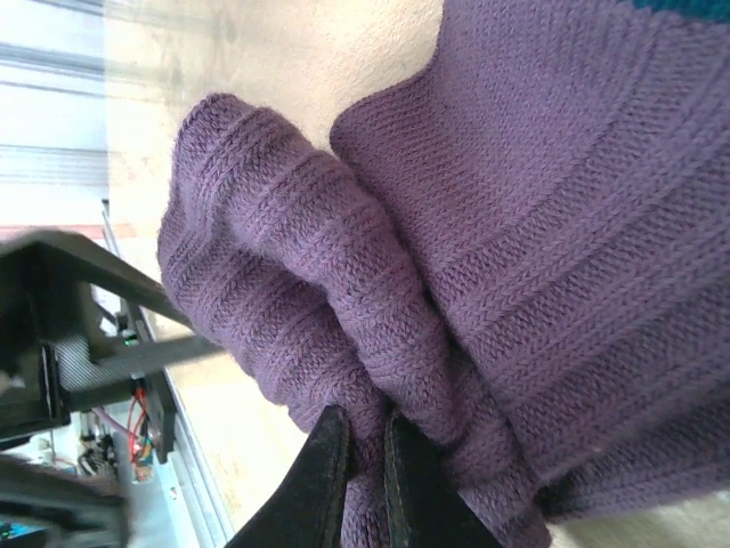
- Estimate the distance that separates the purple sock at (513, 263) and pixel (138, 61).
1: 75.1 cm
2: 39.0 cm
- 2: 39.0 cm
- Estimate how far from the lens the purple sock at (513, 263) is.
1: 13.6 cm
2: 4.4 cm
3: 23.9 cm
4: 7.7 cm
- 4: 7.7 cm
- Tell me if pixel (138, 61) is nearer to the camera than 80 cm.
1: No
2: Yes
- 2: Yes
